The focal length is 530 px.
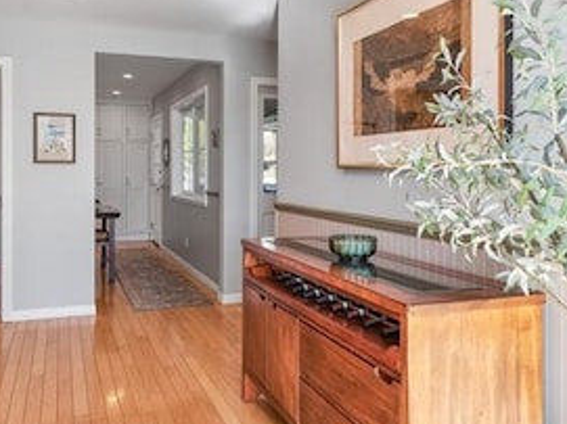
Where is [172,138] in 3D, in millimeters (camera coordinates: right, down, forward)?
(-1598, -1063, 7332)

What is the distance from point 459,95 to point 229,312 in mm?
3225

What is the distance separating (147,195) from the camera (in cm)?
889

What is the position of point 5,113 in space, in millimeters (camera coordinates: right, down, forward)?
(-2337, -831, 4191)

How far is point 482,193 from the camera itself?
123 centimetres

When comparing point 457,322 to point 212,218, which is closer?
point 457,322

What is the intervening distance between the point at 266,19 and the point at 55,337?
121 inches

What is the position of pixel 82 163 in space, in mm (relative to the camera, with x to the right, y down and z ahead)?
(-1773, -435, 4485)

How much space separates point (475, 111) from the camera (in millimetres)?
1338

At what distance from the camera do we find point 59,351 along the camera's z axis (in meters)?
3.65

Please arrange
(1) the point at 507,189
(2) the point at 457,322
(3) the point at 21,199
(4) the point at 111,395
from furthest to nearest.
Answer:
(3) the point at 21,199, (4) the point at 111,395, (2) the point at 457,322, (1) the point at 507,189

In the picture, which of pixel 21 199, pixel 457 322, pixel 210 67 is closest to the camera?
pixel 457 322

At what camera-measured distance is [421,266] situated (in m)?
2.27

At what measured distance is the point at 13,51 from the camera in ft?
13.7

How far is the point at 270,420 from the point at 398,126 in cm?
161

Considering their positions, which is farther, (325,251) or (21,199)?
(21,199)

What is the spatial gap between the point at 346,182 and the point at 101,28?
2.85 m

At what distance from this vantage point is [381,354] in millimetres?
1734

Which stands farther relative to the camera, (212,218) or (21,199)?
(212,218)

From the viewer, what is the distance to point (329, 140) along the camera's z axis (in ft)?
10.5

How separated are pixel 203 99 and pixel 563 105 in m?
5.02

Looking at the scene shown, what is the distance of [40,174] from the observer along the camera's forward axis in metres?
4.39

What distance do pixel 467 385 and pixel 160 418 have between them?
1.69 m
